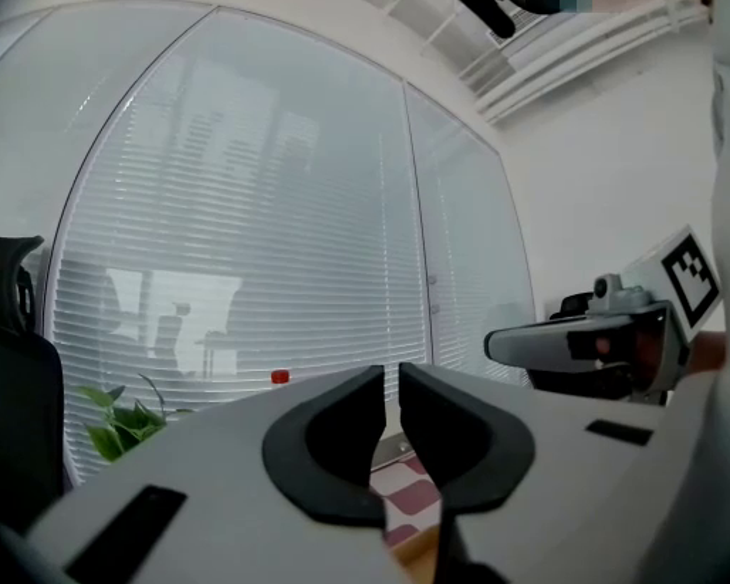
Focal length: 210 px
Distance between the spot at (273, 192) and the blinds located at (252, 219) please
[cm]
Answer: 9.9cm
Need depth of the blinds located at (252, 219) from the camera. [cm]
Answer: 50.0cm
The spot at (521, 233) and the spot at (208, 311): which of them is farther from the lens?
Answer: the spot at (521, 233)
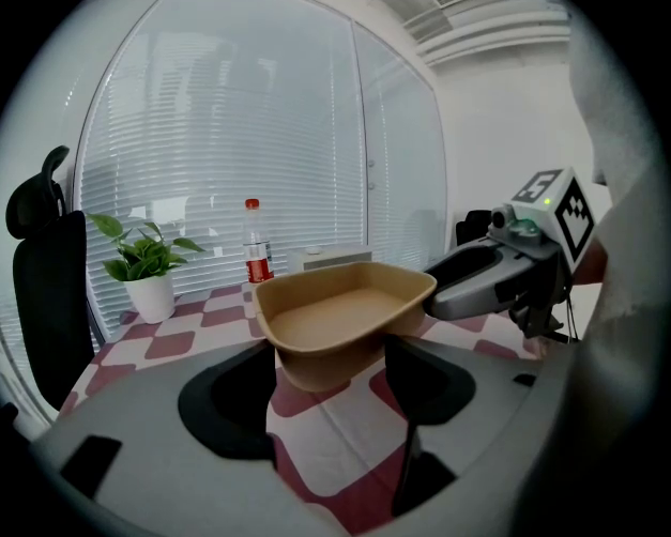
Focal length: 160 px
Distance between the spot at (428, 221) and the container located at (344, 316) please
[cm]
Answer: 126.9cm
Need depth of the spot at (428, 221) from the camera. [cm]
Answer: 111.0cm
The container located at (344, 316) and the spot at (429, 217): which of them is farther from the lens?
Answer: the spot at (429, 217)
